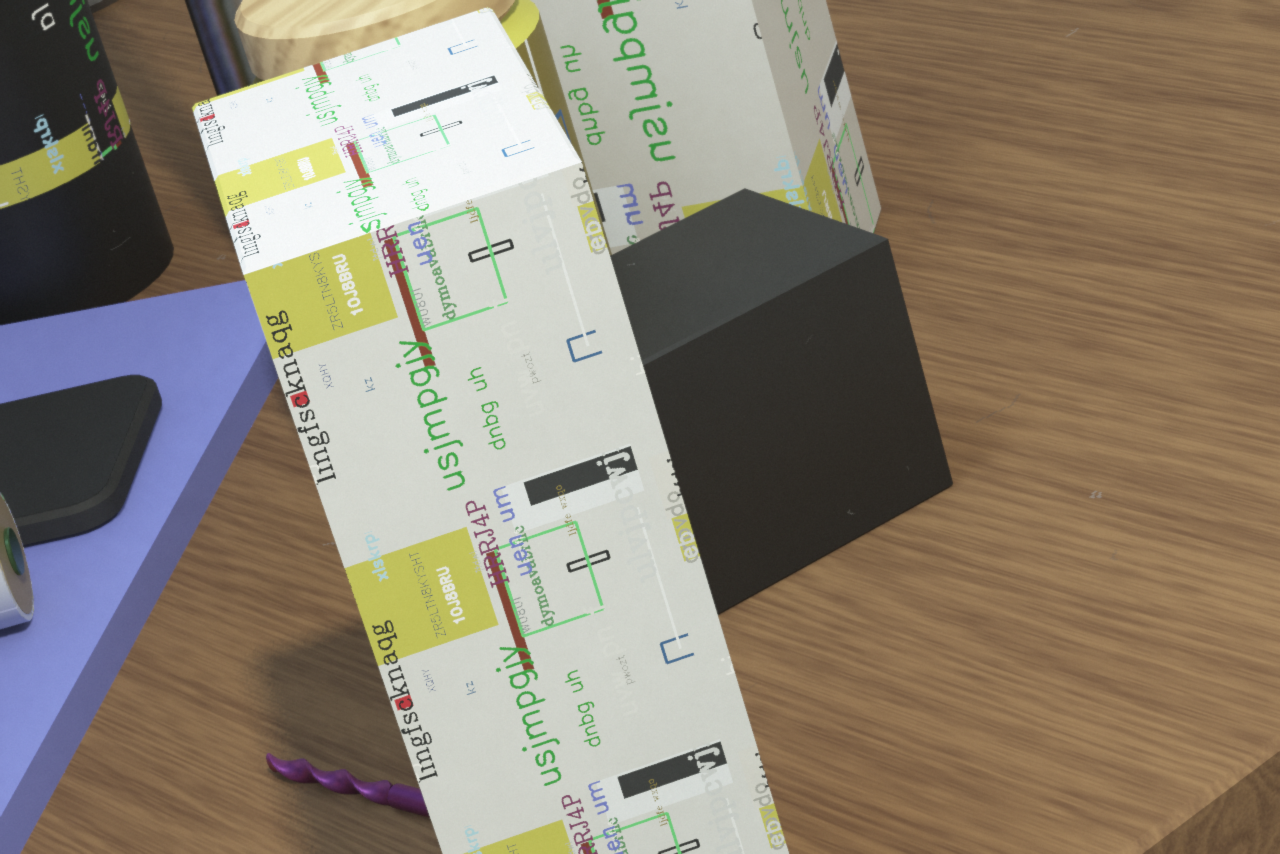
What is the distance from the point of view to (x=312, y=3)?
0.86 m

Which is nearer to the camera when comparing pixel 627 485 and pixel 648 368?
pixel 627 485

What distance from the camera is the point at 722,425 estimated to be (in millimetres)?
833

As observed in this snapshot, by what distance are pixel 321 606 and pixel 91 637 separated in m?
0.05

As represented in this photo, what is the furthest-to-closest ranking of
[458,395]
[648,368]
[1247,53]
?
[1247,53] → [648,368] → [458,395]

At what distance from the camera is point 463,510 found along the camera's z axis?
2.098 feet

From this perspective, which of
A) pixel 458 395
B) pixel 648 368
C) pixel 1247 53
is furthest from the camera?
pixel 1247 53

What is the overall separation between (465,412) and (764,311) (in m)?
0.21

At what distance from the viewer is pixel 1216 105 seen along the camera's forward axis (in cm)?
102.2

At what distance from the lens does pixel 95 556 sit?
93.3 centimetres

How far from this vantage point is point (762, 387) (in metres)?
0.84

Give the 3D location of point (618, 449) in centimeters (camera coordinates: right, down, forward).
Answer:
(-0.4, 0.4, 64.1)

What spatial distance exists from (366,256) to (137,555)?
12.67 inches

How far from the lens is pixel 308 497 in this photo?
957 millimetres

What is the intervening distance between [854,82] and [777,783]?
37.3 centimetres

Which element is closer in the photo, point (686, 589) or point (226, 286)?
point (686, 589)

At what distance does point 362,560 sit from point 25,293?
0.48m

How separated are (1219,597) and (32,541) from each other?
0.998 ft

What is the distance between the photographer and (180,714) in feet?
2.86

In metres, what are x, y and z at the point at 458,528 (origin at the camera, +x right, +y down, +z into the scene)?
(-0.030, 0.017, 0.640)

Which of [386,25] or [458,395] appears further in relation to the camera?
[386,25]

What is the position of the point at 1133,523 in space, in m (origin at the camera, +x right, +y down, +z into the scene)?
(0.104, 0.020, 0.832)

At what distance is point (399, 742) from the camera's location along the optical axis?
2.733ft
